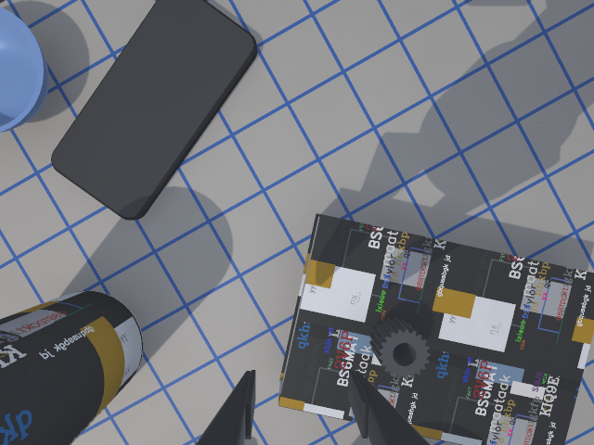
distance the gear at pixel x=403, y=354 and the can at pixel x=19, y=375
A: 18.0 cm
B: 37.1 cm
A
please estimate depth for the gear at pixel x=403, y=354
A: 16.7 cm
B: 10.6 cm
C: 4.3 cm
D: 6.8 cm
A
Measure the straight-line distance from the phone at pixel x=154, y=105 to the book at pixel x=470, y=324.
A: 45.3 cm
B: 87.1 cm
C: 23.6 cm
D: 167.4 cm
C
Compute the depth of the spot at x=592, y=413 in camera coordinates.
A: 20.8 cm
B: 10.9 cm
A
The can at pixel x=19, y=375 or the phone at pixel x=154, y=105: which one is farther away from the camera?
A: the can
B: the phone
B
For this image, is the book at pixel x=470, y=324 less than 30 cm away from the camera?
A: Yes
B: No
A
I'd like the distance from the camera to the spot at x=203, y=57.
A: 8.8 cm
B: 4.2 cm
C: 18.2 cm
C
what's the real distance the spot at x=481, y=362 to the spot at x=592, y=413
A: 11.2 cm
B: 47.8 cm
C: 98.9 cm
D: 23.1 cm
A
